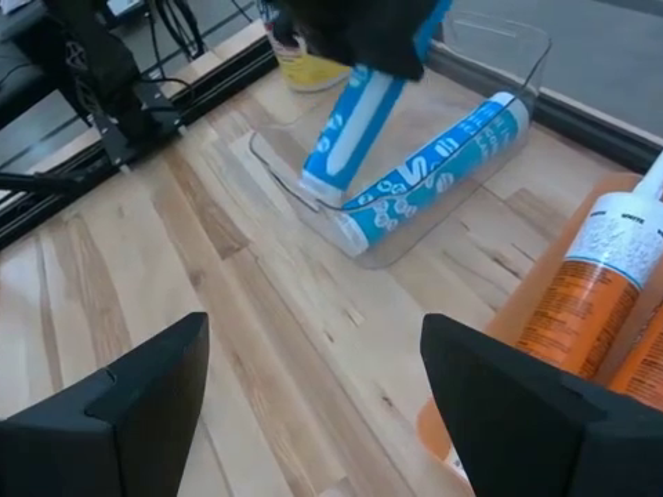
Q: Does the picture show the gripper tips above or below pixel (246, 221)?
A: Below
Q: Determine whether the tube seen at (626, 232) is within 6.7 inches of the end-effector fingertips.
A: No
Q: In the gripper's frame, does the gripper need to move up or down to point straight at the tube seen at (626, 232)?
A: Down
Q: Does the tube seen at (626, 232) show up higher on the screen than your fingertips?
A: Yes
